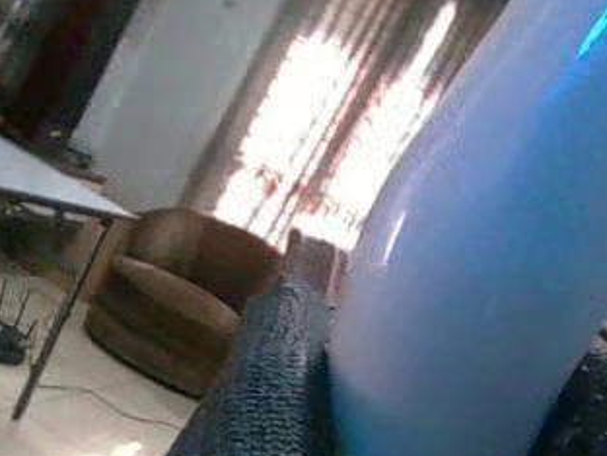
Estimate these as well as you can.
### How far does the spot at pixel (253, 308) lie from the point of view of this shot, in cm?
Looks like 8.7 cm.

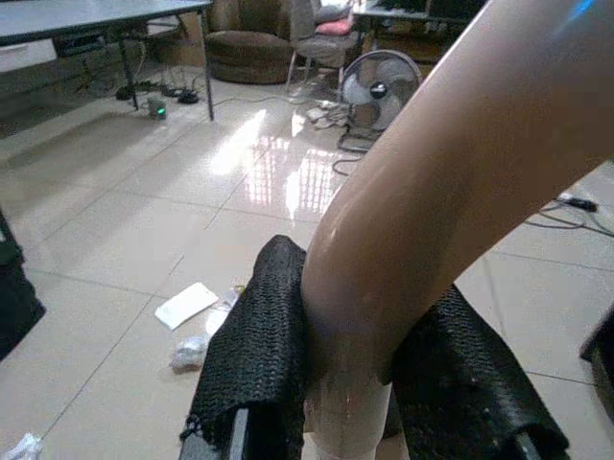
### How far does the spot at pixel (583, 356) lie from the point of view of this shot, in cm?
Looks like 99.1 cm.

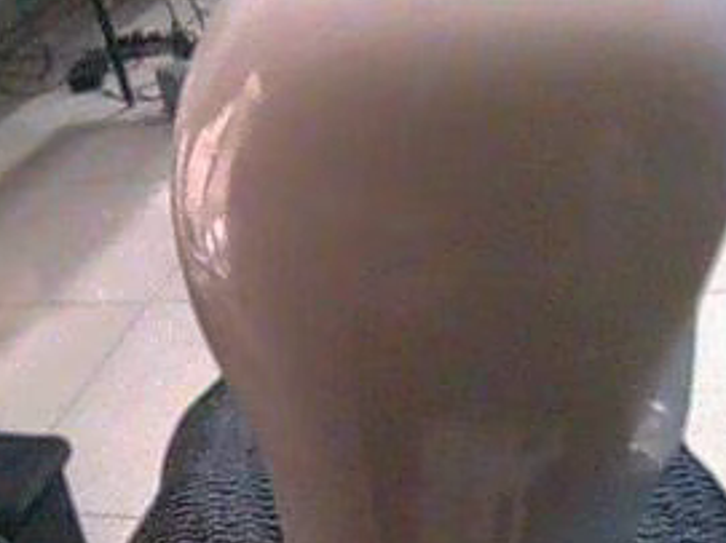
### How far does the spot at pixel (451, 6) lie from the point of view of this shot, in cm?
Looks like 6.1 cm.

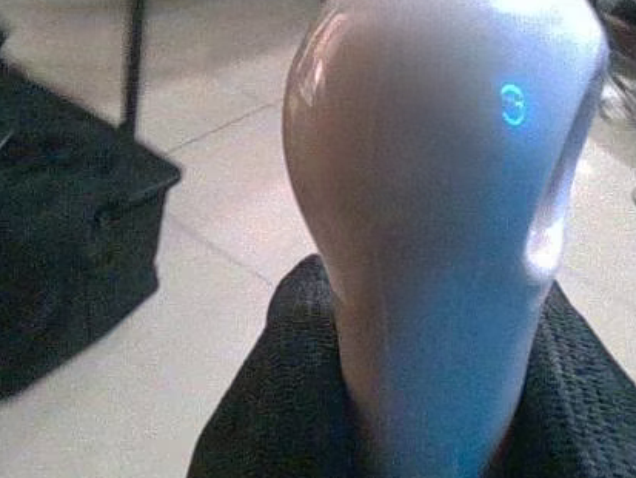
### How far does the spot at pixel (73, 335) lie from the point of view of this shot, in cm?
Looks like 82.4 cm.

